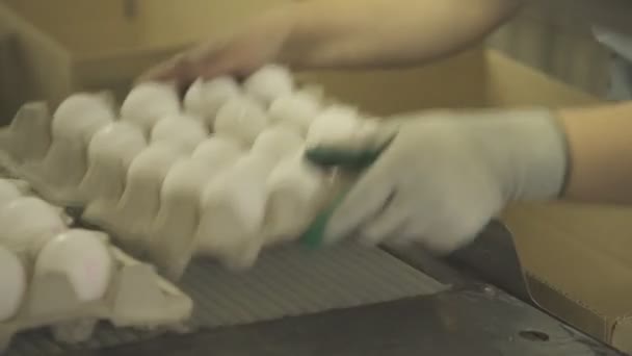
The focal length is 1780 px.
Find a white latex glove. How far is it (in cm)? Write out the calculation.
Position in the image: (445, 174)
Opposite edges: (335, 209), (563, 145)
Span in the image = √((563 - 335)² + (209 - 145)²) = 237 px
Actual span ≈ 18.0 cm
Distance from the camera = focal length · actual span / span in the image = 1780 · 18.0 / 237 = 135.2 cm
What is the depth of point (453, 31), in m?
1.71
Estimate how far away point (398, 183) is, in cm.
132.8
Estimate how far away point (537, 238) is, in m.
1.76
